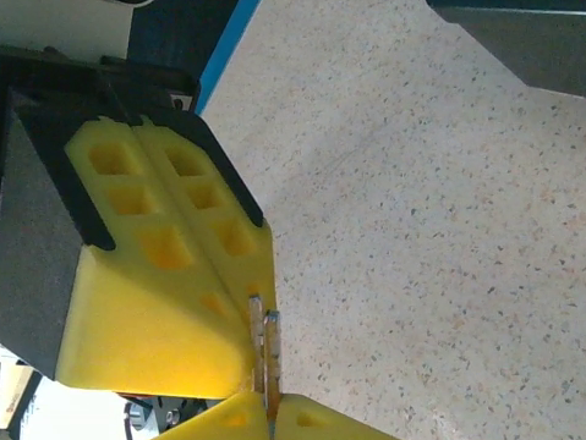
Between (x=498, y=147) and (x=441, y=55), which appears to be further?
(x=441, y=55)

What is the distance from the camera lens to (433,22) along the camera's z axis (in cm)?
33.6

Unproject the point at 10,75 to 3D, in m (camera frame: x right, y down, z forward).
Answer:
(-0.063, -0.032, 0.104)

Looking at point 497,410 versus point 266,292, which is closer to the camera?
point 266,292

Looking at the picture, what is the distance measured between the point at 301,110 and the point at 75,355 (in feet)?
1.22

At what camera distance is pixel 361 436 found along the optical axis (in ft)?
0.23

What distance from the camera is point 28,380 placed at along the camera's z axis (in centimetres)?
88.7

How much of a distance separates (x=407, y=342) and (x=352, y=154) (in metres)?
0.15

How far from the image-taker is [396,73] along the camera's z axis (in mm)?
351

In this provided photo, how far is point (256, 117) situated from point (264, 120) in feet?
0.07

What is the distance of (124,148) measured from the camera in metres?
0.10

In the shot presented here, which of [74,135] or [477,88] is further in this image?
[477,88]

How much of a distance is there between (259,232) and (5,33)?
0.07 metres

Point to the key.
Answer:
[262, 335]

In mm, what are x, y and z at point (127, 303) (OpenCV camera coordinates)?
(-30, 15, 84)

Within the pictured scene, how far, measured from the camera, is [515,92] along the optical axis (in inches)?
10.64

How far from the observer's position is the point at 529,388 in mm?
217

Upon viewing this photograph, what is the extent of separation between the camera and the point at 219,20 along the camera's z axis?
66.6cm
